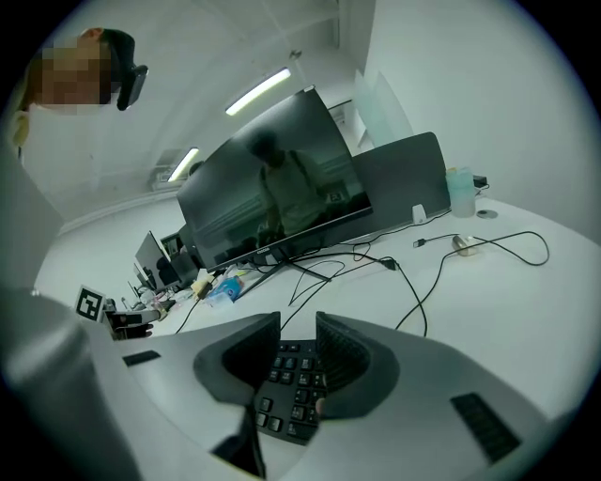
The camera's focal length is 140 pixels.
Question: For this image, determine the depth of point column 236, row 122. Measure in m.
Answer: 2.347

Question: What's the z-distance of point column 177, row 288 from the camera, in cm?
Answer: 86.7

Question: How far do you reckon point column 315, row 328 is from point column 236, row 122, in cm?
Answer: 374.5

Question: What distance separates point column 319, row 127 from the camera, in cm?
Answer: 27.0

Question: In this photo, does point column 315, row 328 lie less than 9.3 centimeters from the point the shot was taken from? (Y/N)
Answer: N

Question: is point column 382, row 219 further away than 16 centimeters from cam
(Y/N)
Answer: Y

